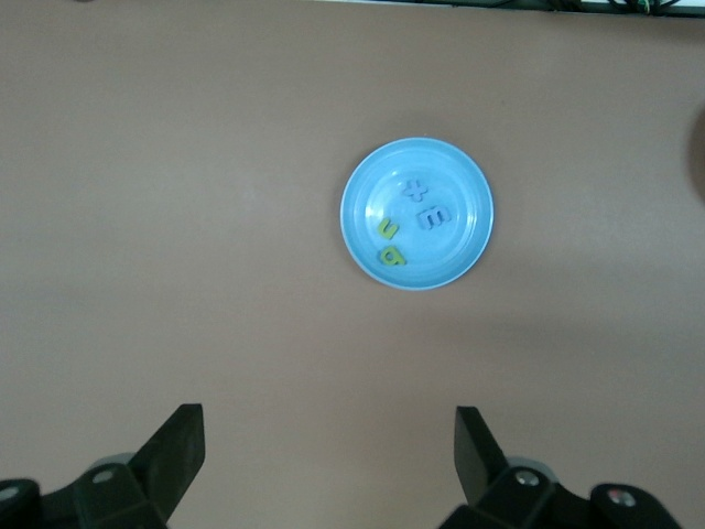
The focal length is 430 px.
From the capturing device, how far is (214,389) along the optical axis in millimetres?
627

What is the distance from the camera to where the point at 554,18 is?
0.55 metres

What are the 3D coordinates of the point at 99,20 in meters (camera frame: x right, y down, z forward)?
(-0.356, -0.345, 0.588)

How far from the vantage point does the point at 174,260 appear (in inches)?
24.13

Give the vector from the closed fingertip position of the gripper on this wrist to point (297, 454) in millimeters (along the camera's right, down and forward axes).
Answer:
(-75, 212, 465)

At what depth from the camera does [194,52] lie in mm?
584

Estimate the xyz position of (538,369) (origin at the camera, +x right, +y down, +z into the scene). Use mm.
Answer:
(255, 141, 595)

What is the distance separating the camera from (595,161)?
56.5 cm

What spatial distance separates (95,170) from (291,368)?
40.1cm

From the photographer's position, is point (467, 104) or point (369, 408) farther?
point (369, 408)

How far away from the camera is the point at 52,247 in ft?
2.04

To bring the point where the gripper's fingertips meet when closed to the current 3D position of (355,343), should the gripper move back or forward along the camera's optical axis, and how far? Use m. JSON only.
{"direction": "forward", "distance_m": 0.443}

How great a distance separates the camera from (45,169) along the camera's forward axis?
612 millimetres

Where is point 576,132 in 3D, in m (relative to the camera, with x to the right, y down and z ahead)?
(0.293, -0.181, 0.563)

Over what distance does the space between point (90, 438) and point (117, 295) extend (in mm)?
227

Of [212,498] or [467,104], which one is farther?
[212,498]

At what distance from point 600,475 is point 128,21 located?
0.92 m

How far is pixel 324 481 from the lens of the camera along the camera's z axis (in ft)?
2.07

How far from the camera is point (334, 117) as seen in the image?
0.58 meters

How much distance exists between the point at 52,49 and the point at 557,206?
73.4cm

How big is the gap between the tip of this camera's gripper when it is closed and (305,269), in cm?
44.6

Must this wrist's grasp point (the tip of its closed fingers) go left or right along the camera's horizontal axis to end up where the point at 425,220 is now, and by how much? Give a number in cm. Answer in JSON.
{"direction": "right", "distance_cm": 10.4}

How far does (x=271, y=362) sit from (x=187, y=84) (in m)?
0.41

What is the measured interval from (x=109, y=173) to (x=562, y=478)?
783 mm

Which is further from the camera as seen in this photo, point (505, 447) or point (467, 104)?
point (505, 447)
